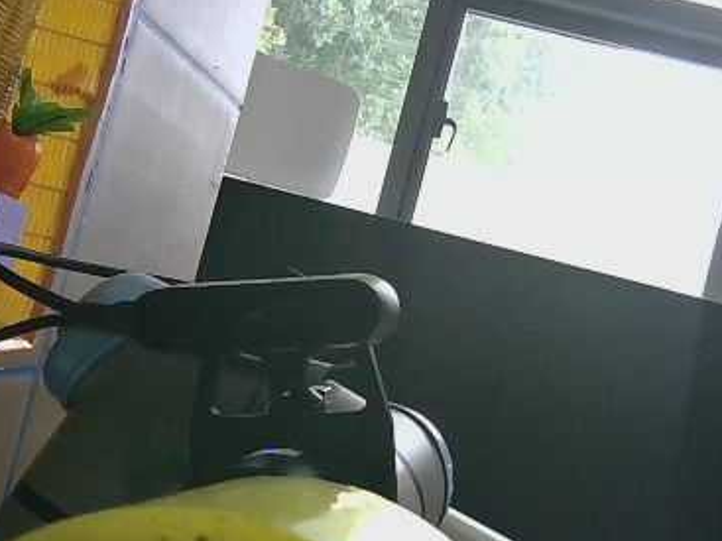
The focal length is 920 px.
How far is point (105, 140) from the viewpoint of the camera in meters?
1.041

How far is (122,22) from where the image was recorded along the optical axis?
34.01 inches

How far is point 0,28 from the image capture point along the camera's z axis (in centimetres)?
79.4

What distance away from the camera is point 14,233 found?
0.792 metres
